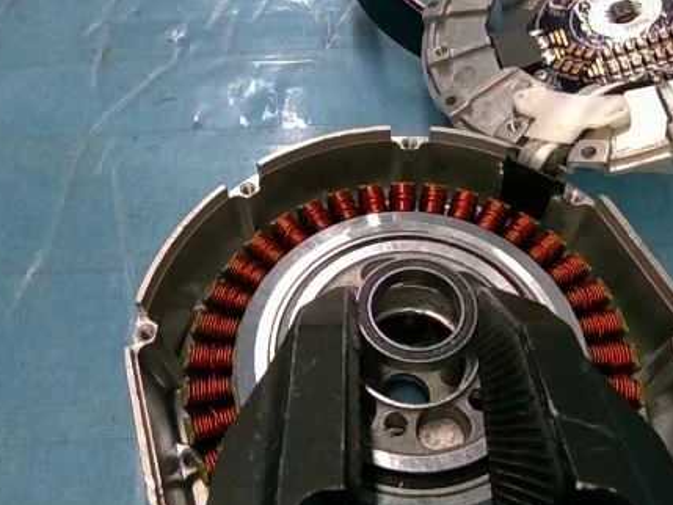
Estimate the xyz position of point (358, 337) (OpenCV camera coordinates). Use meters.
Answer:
(0.003, 0.013, 0.092)

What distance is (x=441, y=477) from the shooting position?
8.9 centimetres

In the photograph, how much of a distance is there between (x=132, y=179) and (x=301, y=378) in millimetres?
108

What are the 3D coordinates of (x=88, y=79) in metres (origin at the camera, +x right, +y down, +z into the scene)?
(-0.074, -0.052, 0.186)

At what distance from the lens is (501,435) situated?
8.1 centimetres

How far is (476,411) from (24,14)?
0.643ft

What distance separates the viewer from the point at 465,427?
90 mm

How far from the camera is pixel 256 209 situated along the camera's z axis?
4.81 inches

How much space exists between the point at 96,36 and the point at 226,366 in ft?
0.456

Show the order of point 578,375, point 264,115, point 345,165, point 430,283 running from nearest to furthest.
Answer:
point 578,375 < point 430,283 < point 345,165 < point 264,115

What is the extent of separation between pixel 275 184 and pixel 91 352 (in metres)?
0.056

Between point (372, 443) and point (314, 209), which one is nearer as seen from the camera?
point (372, 443)

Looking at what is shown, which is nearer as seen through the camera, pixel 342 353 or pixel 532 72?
pixel 342 353

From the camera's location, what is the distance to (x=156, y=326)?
4.11 inches

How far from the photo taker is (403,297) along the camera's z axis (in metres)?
0.106

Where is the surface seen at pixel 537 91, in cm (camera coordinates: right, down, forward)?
(4.3, -3.4, 13.1)

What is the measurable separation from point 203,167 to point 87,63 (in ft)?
0.195

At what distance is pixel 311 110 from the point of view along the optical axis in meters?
0.178

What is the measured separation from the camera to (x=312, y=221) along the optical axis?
0.122m

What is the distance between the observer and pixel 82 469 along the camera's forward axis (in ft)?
0.399

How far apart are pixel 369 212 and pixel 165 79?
0.095 m

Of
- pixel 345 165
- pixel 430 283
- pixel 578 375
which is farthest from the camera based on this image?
pixel 345 165
